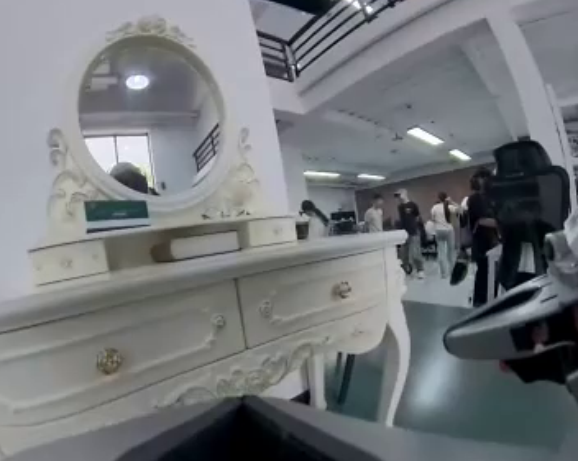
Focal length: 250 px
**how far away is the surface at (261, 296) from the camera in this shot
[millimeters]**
The surface at (261, 296) sits about 377 millimeters away.

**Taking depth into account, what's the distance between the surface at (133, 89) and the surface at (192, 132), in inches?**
8.8 inches or so.

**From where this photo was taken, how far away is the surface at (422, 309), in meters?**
Looks like 2.097 meters.

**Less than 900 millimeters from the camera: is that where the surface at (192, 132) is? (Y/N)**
Y

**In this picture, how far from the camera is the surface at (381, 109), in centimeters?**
Depth: 315.7 centimeters.

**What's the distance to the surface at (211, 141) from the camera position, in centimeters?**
Maybe 75.8 centimeters.

